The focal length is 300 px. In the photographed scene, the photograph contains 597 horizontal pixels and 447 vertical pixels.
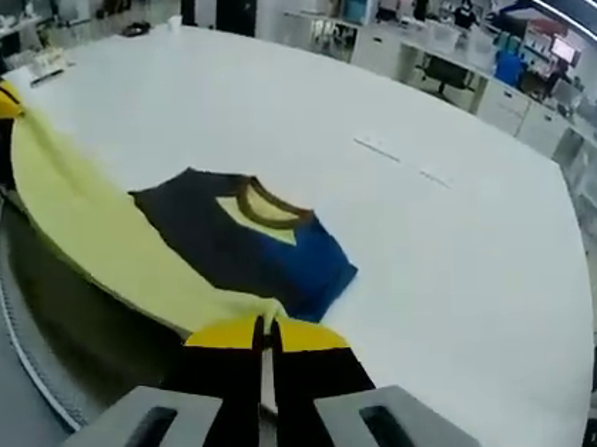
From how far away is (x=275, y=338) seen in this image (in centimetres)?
10.3

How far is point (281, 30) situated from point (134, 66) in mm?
2358

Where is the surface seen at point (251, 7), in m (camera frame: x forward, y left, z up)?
(2.338, 0.413, 2.069)

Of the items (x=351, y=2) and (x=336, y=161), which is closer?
(x=336, y=161)

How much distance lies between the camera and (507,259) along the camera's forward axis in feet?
1.603

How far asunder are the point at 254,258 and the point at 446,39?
2421 mm

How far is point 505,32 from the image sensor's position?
3.883 m

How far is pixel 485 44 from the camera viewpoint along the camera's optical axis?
1752 mm

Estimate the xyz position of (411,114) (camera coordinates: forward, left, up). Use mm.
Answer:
(875, -369, 337)

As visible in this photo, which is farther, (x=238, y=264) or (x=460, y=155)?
(x=460, y=155)

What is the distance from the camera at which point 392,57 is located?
2.128 m

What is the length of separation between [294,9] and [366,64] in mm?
1029

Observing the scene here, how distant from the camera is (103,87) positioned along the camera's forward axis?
2.496ft

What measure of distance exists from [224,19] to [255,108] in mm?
2432

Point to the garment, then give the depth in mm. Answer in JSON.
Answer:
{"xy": [231, 242], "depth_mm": 436}

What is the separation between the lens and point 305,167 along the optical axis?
595 millimetres

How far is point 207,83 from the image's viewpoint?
0.836 m

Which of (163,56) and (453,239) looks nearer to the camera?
(453,239)
